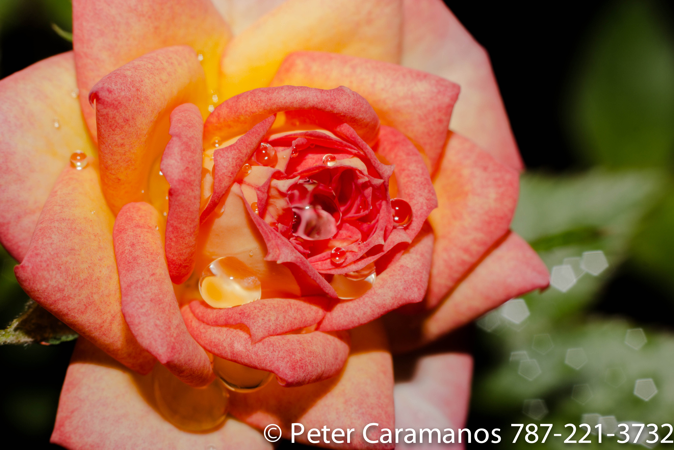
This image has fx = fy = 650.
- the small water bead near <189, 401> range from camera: 0.055 m
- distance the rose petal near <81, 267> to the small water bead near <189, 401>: 0.015 m
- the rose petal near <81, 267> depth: 0.048 m
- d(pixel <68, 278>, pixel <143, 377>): 0.013 m
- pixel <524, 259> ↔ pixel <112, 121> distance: 0.039 m
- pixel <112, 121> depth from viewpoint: 0.047 m
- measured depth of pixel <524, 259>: 0.063 m
